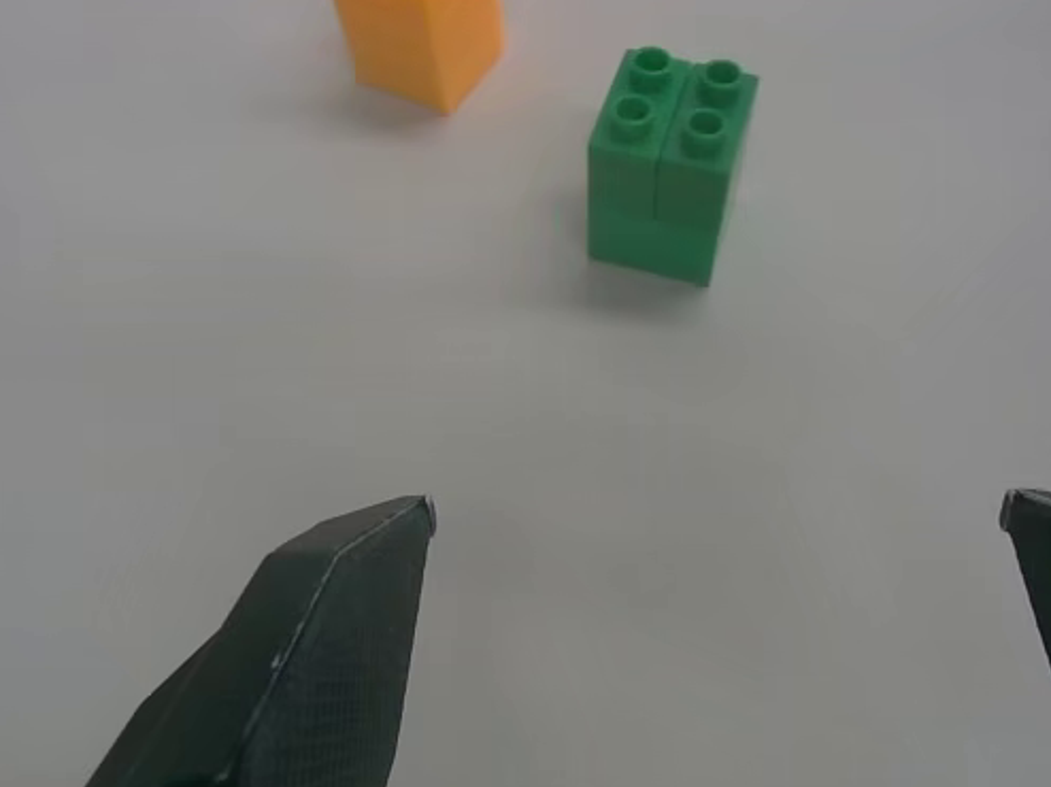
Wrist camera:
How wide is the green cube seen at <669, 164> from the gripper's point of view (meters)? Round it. About 0.03 m.
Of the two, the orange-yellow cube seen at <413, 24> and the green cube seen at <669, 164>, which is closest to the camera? The green cube.
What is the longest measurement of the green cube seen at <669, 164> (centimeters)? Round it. About 5 cm.
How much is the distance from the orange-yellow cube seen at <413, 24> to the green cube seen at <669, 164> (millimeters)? About 83 mm.
